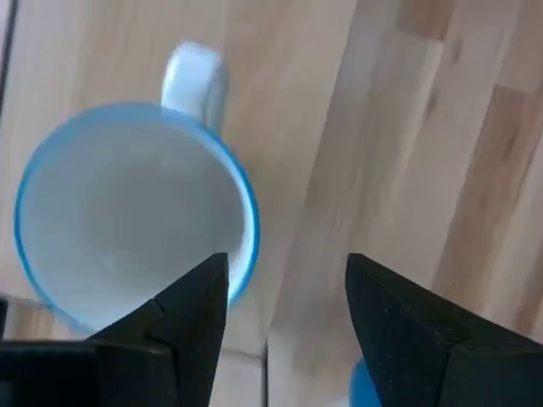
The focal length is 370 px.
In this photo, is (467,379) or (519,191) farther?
(519,191)

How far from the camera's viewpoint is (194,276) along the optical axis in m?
0.086

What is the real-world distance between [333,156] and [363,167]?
24 mm

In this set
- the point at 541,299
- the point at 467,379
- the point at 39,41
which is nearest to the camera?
the point at 467,379

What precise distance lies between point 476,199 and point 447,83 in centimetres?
8.8

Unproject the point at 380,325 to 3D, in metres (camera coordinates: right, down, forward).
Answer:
(0.025, 0.028, 0.084)

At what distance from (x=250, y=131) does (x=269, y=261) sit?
82 mm

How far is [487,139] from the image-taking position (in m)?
0.272

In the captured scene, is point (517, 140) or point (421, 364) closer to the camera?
point (421, 364)

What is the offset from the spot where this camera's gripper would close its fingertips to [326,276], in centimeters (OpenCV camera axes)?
(3.5, 3.6, 17.2)

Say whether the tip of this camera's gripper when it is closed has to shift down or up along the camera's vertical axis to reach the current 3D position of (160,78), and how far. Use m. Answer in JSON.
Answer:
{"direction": "up", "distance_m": 0.095}

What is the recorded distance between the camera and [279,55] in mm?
218

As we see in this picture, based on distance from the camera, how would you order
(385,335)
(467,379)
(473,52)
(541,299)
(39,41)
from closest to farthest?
1. (467,379)
2. (385,335)
3. (39,41)
4. (473,52)
5. (541,299)

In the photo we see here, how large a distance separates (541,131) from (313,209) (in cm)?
17.5

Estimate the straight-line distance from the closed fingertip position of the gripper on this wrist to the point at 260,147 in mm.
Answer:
127

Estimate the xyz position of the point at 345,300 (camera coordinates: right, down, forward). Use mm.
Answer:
(57, 75, 284)

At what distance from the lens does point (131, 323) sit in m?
0.063

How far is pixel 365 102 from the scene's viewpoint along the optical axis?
0.875 ft

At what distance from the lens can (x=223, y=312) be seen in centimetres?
9.2

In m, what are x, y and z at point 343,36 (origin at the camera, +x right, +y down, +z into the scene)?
(0.042, -0.098, 0.218)

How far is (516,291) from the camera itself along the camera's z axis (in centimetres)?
28.6

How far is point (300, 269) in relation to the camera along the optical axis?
280mm

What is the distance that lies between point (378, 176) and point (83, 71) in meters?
0.209

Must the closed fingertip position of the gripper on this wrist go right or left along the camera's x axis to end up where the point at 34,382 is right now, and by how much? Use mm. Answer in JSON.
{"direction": "left", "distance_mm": 29}

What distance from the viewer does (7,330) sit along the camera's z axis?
0.919ft

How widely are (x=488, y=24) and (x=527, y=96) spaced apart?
0.059 meters
